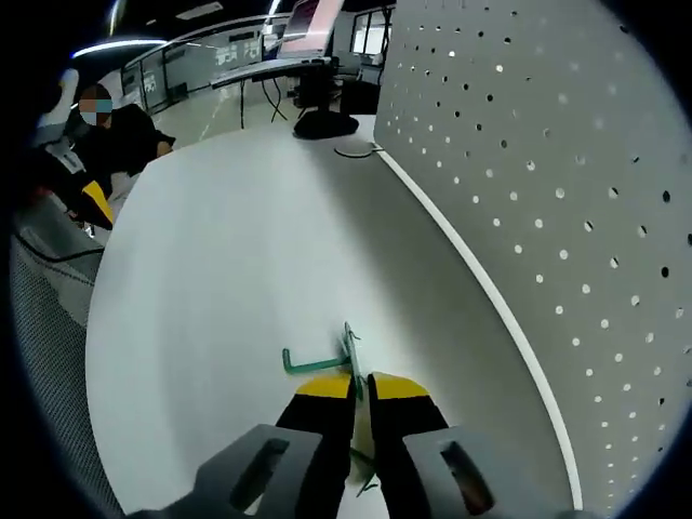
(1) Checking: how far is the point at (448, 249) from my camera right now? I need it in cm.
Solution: About 18.9 cm
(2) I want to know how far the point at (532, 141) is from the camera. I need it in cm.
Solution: About 9.3 cm
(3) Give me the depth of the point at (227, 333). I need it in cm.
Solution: About 12.5 cm
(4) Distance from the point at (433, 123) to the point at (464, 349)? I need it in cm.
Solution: About 18.9 cm
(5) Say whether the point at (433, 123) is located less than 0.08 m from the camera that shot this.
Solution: No
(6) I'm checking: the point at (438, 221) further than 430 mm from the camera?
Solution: No
